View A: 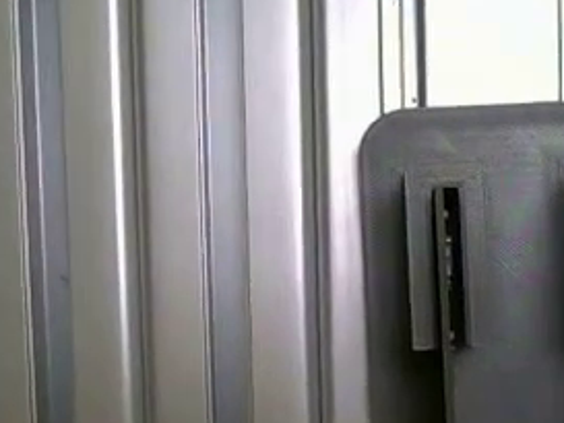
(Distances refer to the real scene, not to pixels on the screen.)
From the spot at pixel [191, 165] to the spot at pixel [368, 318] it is 5.2cm.
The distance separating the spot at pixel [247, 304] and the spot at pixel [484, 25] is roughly 8.1cm.
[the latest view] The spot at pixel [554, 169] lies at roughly 17.1cm from the camera.
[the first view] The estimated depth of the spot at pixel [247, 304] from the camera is 18.5cm.
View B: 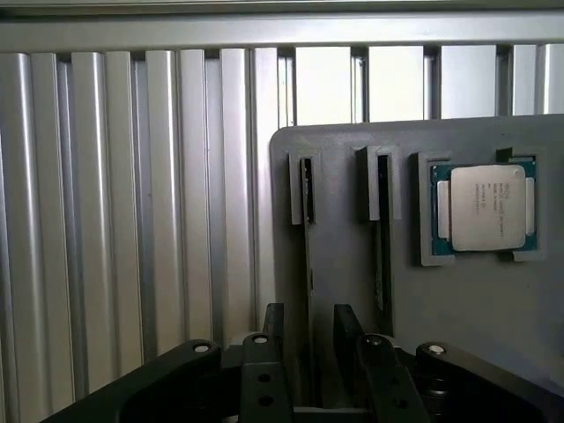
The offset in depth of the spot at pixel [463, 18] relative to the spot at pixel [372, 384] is 10.6cm.
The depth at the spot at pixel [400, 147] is 18.3cm.
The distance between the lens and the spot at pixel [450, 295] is 18.7cm.
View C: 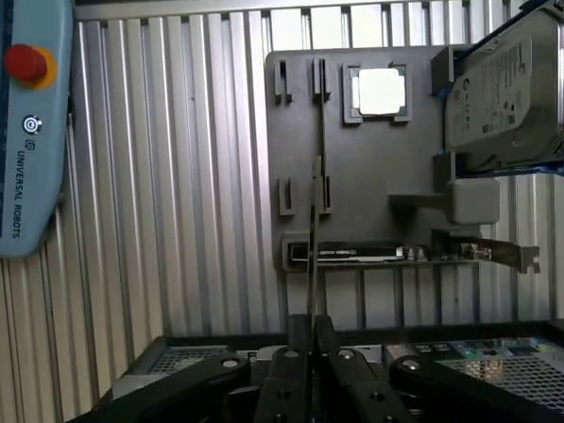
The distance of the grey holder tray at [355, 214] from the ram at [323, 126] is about 9.1cm.
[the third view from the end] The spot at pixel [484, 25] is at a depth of 18.3cm.
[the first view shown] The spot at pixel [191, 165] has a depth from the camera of 18.9cm.
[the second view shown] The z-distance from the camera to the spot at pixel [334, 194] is 18.4cm.
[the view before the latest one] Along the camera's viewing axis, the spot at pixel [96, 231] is 19.1cm out.
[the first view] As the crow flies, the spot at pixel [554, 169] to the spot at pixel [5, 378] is 13.1cm.
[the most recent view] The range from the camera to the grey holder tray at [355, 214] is 36.6cm.
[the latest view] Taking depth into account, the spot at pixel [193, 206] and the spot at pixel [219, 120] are 8.9cm apart.
